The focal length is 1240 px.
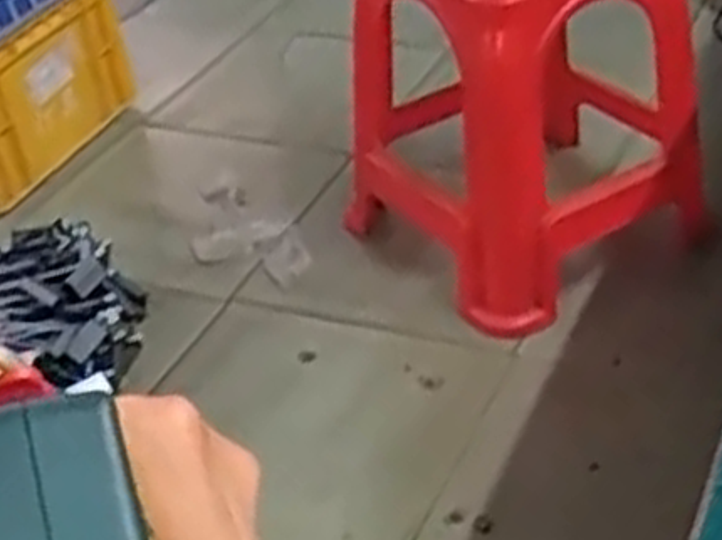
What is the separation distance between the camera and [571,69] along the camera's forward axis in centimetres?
169.1

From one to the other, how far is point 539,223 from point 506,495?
31.9 centimetres

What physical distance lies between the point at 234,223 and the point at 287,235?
114 mm

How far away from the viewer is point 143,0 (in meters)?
2.62

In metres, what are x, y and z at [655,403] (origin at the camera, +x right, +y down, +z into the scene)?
(0.335, 0.152, 1.390)

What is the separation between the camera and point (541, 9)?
1.35 meters

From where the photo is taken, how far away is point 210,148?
1.97m

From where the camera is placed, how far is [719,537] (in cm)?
33.3

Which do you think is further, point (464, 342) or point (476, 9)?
point (464, 342)

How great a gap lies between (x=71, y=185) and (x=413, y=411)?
81.1 cm

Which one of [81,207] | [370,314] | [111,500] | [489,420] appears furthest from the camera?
[81,207]

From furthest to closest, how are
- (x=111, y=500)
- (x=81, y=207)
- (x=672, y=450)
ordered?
(x=81, y=207) > (x=672, y=450) > (x=111, y=500)

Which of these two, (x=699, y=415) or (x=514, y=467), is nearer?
(x=699, y=415)

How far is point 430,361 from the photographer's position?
1505 mm

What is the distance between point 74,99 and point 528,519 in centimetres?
97.8

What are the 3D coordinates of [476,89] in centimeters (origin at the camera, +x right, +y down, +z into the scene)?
(13.0, -20.4, 139.4)

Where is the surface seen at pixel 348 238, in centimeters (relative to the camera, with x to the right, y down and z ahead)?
(-1.7, -4.3, 171.2)

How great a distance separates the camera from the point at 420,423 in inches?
57.90

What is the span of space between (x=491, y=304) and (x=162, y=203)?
62.7 cm

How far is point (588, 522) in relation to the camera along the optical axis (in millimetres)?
1327

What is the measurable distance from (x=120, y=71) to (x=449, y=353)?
781mm

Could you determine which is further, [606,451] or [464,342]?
[464,342]

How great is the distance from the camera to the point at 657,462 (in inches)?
50.91
